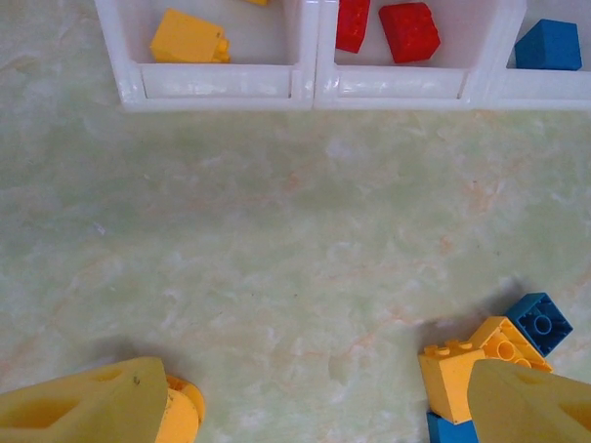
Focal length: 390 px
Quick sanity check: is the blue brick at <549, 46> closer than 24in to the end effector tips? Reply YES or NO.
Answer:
YES.
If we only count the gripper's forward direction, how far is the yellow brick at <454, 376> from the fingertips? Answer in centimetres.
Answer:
9.6cm or so.
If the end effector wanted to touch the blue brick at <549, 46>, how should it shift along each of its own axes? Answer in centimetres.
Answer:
It's 17.7cm right, 5.6cm up and 26.2cm forward.
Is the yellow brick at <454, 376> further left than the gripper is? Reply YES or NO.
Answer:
NO.
